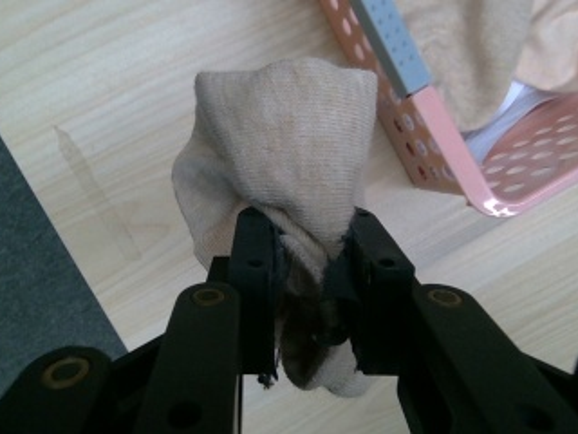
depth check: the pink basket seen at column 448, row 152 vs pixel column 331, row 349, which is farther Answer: the pink basket seen at column 448, row 152
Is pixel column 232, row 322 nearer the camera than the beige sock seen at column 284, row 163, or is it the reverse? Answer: pixel column 232, row 322
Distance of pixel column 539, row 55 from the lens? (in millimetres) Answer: 226 millimeters
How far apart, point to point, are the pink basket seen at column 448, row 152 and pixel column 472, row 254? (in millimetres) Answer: 125 millimeters
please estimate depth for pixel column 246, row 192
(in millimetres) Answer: 96 millimeters
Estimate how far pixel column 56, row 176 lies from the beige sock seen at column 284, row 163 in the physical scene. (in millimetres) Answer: 192 millimeters
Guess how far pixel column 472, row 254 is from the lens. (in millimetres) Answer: 264 millimeters
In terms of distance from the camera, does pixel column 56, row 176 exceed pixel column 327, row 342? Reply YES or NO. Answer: YES
